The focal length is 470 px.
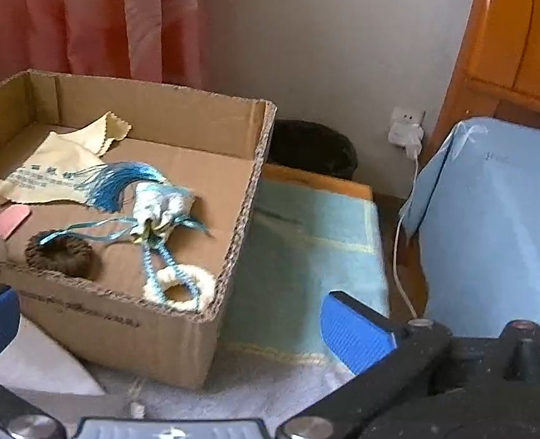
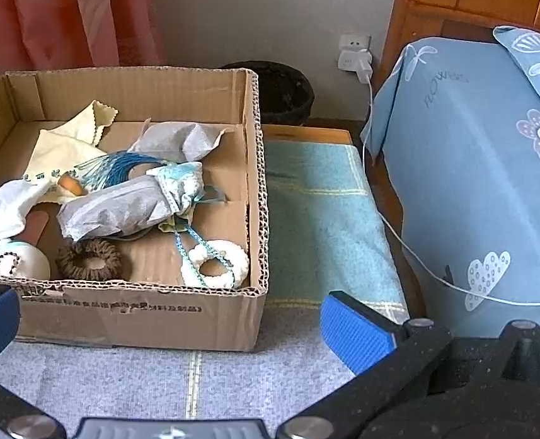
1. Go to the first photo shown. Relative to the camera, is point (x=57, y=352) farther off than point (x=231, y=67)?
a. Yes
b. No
b. No
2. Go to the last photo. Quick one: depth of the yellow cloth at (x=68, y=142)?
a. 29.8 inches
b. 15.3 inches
b. 15.3 inches
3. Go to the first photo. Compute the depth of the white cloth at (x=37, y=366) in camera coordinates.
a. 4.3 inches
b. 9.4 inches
b. 9.4 inches
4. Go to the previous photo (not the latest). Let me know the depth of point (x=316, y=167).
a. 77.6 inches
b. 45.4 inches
b. 45.4 inches
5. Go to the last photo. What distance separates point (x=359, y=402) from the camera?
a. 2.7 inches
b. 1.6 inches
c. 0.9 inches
a. 2.7 inches
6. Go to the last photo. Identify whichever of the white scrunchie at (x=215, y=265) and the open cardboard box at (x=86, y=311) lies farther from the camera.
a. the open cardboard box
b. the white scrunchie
b. the white scrunchie
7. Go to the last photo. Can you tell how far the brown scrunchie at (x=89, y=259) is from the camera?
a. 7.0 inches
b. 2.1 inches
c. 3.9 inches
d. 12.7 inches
d. 12.7 inches
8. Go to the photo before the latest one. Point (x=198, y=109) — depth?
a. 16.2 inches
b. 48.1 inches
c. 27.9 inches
a. 16.2 inches
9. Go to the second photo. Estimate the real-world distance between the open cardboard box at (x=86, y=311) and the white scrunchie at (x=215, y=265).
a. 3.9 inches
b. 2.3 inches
a. 3.9 inches
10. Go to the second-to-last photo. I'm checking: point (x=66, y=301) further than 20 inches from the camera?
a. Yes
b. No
b. No
